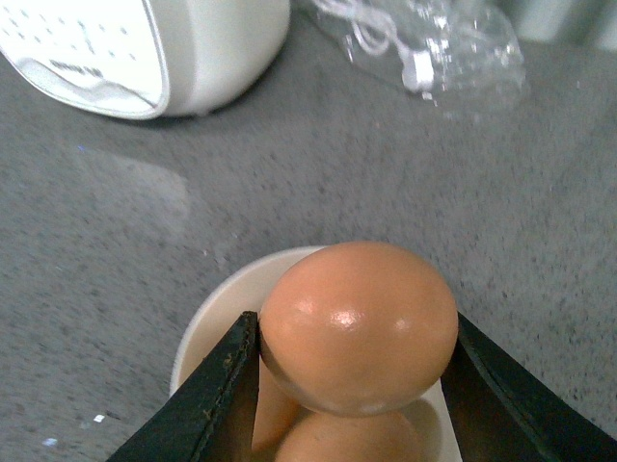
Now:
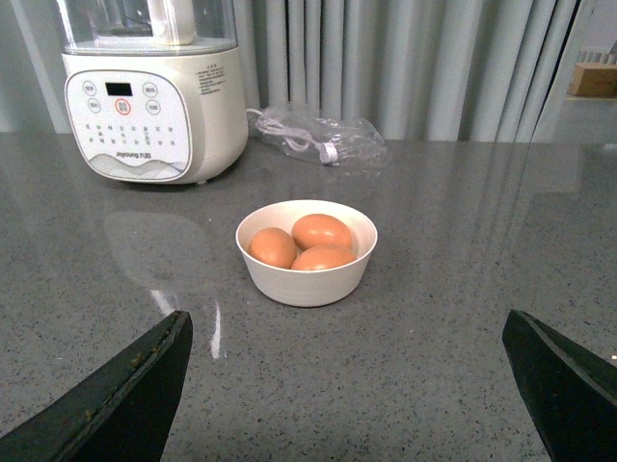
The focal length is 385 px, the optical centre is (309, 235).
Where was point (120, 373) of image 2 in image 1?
on the gripper
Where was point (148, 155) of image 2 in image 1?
[99, 72]
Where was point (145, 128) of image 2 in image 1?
[81, 24]
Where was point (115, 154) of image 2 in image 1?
[48, 62]
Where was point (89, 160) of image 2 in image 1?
[16, 65]
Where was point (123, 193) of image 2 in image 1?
[79, 123]
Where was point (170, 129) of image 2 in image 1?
[123, 32]
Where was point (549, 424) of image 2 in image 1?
on the gripper
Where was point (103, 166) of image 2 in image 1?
[39, 79]
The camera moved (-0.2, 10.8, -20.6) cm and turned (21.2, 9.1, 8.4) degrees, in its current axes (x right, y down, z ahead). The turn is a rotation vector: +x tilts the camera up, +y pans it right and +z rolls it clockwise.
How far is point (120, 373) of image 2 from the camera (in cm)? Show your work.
Match in image 1: it moves with the camera, so can't triangulate
Estimated depth ≈ 7.3 cm
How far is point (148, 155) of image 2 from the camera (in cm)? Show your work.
Match in image 1: (99, 72)
Lens distortion: small
Corrected for the turn = (99, 72) rotated by (-21.2, -9.1, -8.4) degrees = (18, 252)
Shift in x = 18 - 148 = -130 px
Pixels from centre = 18 - 309 = -291 px
Depth = (focal length * move right - pixels from centre * move ahead) / shift = (385 * (-0.2) - (-291) * (-20.6)) / (-130) = (-77 - 5994.6) / (-130) = -6071.6 / (-130) = 46.7 cm
